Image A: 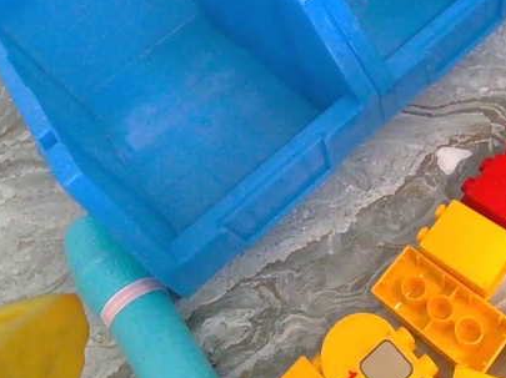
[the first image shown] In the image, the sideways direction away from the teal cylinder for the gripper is right.
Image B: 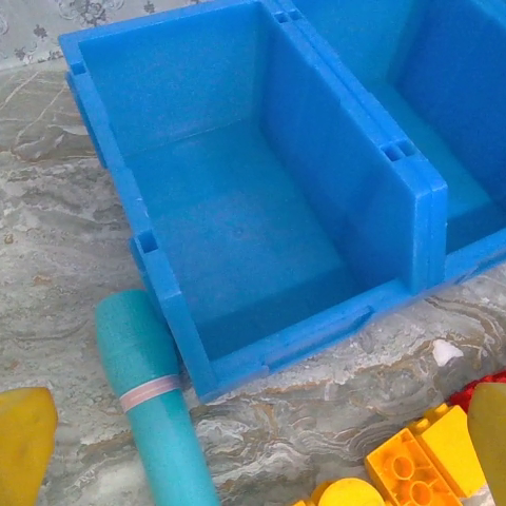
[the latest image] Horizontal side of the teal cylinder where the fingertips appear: right
